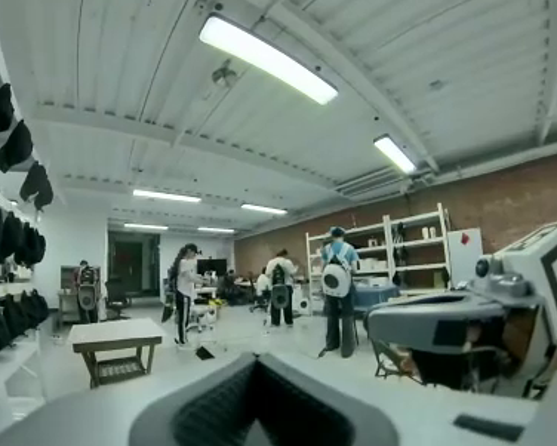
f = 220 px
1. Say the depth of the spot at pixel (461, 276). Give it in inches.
It's about 113.5 inches away.
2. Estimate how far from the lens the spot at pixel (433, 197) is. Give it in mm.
Roughly 3744 millimeters from the viewpoint.
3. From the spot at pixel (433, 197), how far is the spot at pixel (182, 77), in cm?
About 429.2 centimeters apart.
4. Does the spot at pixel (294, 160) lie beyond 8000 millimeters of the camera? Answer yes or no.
No.
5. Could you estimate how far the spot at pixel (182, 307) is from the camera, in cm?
Estimated at 269.1 centimeters.
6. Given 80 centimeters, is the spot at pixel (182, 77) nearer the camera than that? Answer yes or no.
No.
